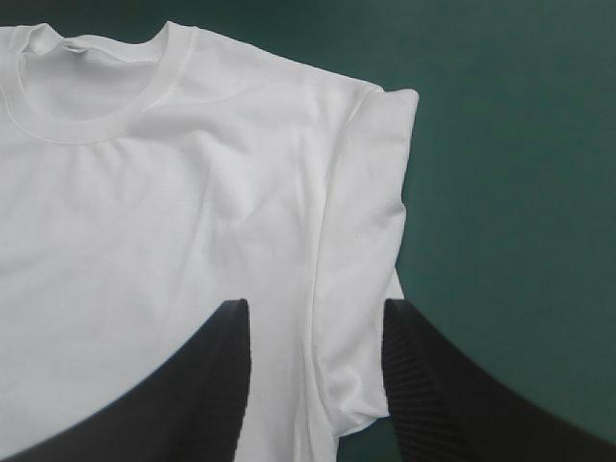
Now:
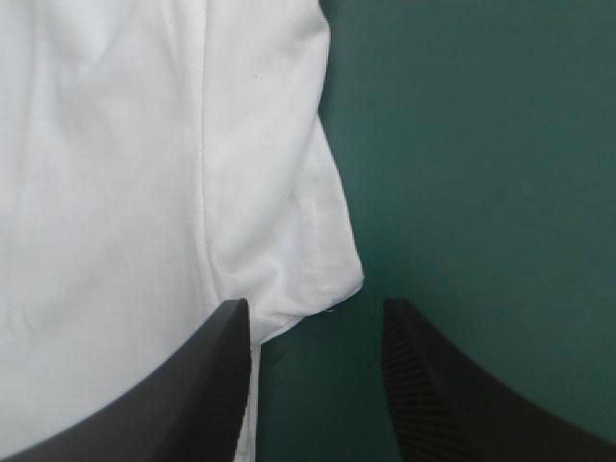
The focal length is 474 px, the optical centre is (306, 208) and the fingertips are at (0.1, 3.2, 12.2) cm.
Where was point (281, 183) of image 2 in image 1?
[367, 310]
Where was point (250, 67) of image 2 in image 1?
[353, 231]
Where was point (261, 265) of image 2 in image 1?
[347, 372]
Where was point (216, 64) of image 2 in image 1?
[330, 227]
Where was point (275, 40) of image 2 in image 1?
[370, 215]
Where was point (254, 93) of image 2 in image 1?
[354, 247]
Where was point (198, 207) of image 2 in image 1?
[309, 322]
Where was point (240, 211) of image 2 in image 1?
[338, 327]
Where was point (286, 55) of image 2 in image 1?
[377, 225]
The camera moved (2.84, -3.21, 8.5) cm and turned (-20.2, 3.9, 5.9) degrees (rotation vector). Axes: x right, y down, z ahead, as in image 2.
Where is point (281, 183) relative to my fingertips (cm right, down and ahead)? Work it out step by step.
Match in image 1: (367, 310)
Lens distortion: small
Corrected for the turn = (367, 310) rotated by (20.2, -3.9, -5.9) degrees = (335, 136)
Shift in x = 335 - 281 = 54 px
Pixels from centre = 335 - 306 = 29 px
Depth = (focal length × move right - pixels from centre × move ahead) / shift = (474 × 2.84 - 29 × 8.5) / 54 = (1346.16 - 246.5) / 54 = 1099.66 / 54 = 20.4 cm
Right of the camera = (x - centre x) × depth / focal length = (281 - 306) × 20.4 / 474 = -1.1 cm
Down from the camera = (y - centre y) × depth / focal length = (183 - 208) × 20.4 / 474 = -1.1 cm
Offset = (right, down, depth) - fingertips = (-1.1, -1.1, 20.4) - (0.1, 3.2, 12.2) = (-1.2, -4.3, 8.2) cm
Between the fingers? no
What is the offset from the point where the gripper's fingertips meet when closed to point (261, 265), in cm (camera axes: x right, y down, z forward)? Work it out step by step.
Match in image 1: (347, 372)
Lens distortion: small
Corrected for the turn = (347, 372) rotated by (20.2, -3.9, -5.9) degrees = (320, 196)
Shift in y = 196 - 265 = -69 px
Pixels from centre = 196 - 208 = -12 px
Depth = (focal length × move down - pixels from centre × move ahead) / shift = (474 × (-3.21) - (-12) × 8.5) / (-69) = (-1521.54 - (-102)) / (-69) = -1419.54 / (-69) = 20.6 cm
Right of the camera = (x - centre x) × depth / focal length = (261 - 306) × 20.6 / 474 = -2.0 cm
Down from the camera = (y - centre y) × depth / focal length = (265 - 208) × 20.6 / 474 = 2.5 cm
Offset = (right, down, depth) - fingertips = (-2.0, 2.5, 20.6) - (0.1, 3.2, 12.2) = (-2.1, -0.7, 8.4) cm
Between the fingers? no
